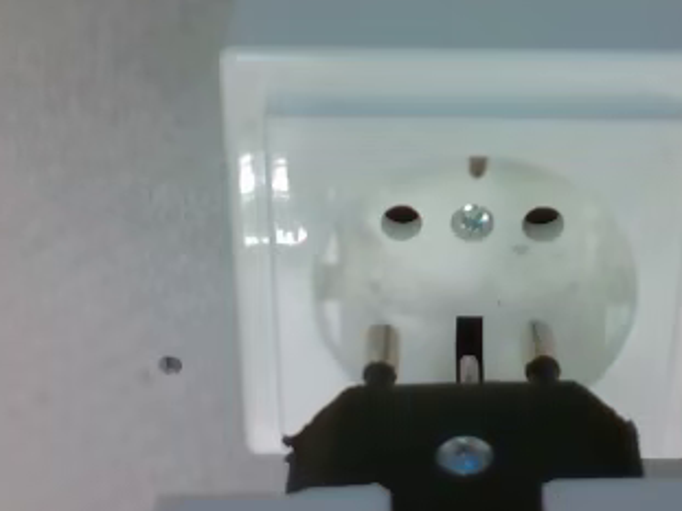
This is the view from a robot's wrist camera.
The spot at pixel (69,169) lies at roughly 21.4 centimeters from the camera.
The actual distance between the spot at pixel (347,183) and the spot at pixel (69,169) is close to 7.1 centimeters.
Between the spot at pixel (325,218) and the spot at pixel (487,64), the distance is 2.8 centimeters.
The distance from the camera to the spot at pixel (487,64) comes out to 15.2 centimeters.
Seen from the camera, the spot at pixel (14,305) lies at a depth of 22.9 centimeters.
